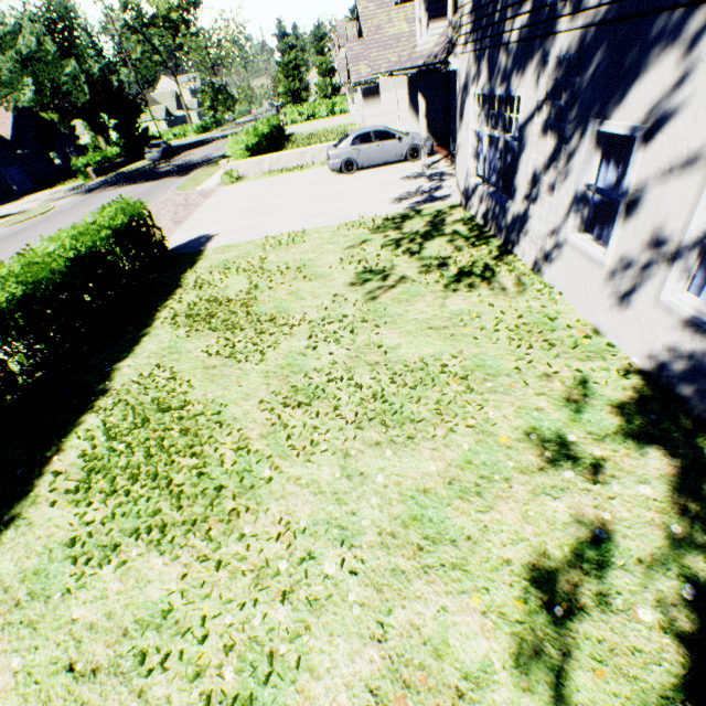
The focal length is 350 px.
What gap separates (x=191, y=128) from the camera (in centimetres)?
5962

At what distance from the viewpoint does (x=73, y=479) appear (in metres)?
4.61

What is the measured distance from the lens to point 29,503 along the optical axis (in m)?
4.45

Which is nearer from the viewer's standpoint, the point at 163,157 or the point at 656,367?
the point at 656,367

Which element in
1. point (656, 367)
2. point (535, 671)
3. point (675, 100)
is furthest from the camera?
point (656, 367)

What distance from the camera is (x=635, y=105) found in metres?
3.95

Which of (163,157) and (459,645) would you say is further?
(163,157)

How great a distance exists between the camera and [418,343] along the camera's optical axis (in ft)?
18.7

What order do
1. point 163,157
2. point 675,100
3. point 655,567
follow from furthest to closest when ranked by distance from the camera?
1. point 163,157
2. point 675,100
3. point 655,567

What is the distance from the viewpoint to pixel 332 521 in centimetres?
362

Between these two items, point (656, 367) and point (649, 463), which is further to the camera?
point (656, 367)

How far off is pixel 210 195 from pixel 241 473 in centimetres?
1779

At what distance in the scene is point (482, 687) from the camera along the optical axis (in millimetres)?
2498

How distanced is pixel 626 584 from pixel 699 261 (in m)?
3.35

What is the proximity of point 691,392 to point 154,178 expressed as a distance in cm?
3309

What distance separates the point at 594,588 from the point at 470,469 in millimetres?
1348

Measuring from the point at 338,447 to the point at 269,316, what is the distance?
12.3ft

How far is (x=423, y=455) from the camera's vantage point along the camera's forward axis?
13.3ft

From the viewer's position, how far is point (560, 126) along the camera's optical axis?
5277 mm

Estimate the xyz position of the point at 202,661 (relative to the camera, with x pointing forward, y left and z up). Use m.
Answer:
(2.87, 1.23, -2.51)

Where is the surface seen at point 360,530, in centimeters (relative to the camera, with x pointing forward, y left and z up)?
(351, -7, -176)

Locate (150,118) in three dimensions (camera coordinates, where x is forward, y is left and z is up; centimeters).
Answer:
(6619, 3795, 4395)

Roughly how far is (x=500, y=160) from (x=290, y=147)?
2496 cm
